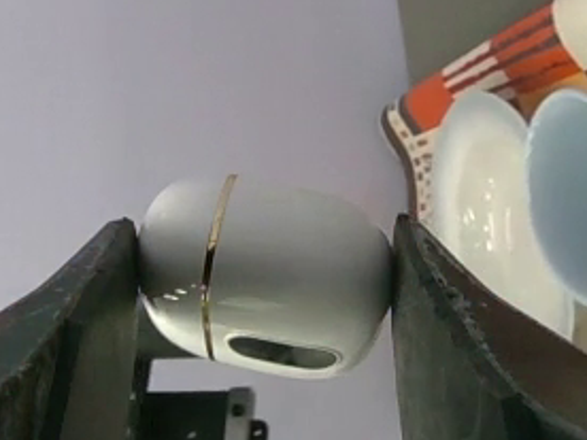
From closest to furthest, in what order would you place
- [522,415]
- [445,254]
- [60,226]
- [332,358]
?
1. [522,415]
2. [445,254]
3. [332,358]
4. [60,226]

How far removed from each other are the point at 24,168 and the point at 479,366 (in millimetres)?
724

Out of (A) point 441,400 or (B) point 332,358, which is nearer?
(A) point 441,400

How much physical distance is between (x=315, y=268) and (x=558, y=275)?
0.780ft

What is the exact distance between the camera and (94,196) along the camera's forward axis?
772mm

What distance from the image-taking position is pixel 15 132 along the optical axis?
75.8 cm

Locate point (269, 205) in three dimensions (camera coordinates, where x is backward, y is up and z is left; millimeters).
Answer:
(-140, 3, 4)

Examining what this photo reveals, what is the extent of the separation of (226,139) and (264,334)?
0.661 m

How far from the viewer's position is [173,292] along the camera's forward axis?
14.3 centimetres

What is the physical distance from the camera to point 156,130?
0.784 m

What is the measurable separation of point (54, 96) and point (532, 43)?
454mm

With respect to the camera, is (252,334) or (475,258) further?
(475,258)

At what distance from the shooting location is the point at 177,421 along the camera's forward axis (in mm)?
359

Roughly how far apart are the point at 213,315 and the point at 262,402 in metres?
0.677

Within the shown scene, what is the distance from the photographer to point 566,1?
1.470ft

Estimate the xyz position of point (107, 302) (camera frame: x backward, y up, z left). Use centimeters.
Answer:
(-11.3, -1.1, 2.5)

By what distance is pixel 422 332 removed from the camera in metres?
0.118

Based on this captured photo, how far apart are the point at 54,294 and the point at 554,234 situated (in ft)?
0.951

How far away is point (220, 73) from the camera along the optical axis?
796mm

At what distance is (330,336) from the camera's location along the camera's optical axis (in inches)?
5.62

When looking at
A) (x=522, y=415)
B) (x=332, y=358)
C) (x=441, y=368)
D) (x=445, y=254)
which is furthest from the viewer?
(x=332, y=358)

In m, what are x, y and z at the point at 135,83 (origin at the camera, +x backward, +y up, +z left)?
(-0.780, 0.129, 0.150)

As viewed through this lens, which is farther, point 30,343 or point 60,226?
point 60,226
